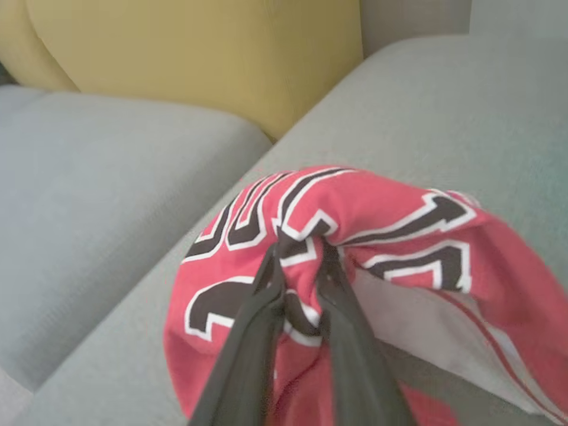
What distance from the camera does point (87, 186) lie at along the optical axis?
519 millimetres

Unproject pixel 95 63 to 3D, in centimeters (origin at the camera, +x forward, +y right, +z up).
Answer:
(94.8, -60.2, 47.9)

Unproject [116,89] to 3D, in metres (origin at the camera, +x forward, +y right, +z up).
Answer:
(0.979, -0.552, 0.408)

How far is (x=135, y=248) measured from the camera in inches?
17.11

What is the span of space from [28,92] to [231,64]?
142.1 centimetres

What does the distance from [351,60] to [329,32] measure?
0.10 meters

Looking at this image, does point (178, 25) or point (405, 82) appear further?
point (178, 25)

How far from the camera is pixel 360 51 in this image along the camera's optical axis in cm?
65.9

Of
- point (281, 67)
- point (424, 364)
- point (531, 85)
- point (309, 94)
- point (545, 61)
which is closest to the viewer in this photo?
point (424, 364)

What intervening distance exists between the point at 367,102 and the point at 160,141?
395mm

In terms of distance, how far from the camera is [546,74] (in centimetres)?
35.4

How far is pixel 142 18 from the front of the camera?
0.65m

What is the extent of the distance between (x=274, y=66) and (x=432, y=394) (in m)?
0.54

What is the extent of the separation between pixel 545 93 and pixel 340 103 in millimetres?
262

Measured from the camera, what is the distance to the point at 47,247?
442 mm

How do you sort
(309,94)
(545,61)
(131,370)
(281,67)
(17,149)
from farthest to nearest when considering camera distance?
(17,149) → (309,94) → (281,67) → (545,61) → (131,370)

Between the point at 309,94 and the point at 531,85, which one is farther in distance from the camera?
the point at 309,94

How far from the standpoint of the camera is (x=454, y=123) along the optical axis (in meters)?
0.33

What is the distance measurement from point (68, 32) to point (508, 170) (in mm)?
1223

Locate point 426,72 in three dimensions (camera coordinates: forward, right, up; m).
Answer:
(0.441, 0.221, 0.218)

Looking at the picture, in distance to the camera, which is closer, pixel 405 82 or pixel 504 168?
pixel 504 168

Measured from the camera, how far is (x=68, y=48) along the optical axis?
100.6cm

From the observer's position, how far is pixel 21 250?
455 mm
